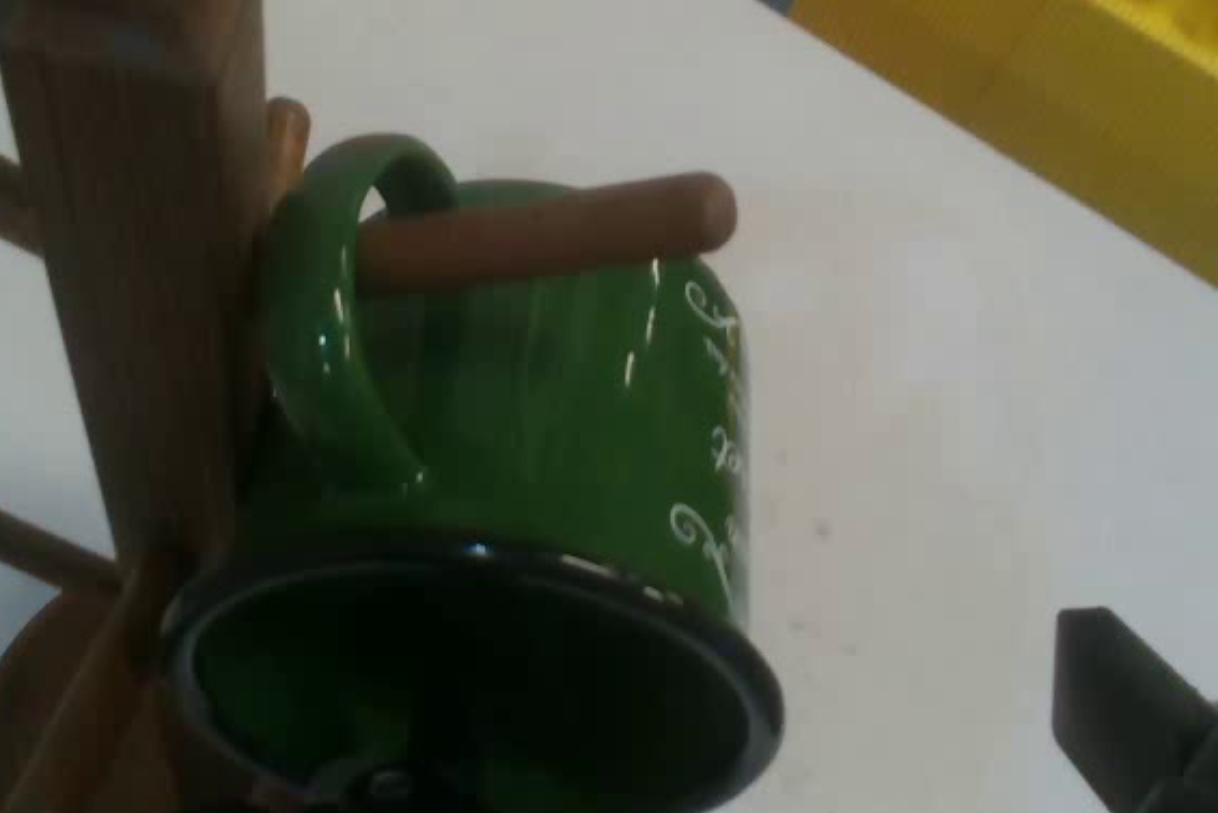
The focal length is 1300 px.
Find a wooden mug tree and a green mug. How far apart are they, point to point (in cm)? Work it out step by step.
Wooden mug tree: at (156, 152), depth: about 13.1 cm
Green mug: at (488, 579), depth: about 15.8 cm
Offset in the image plane: about 5.6 cm
Depth offset = 15.8 - 13.1 = 2.7 cm
Straight-line distance = sqrt(offset in the image plane^2 + depth offset^2) = sqrt(5.6^2 + 2.7^2) = 6.2 cm
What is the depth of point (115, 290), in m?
0.15
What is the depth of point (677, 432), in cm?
17.9
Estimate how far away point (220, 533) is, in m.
0.21
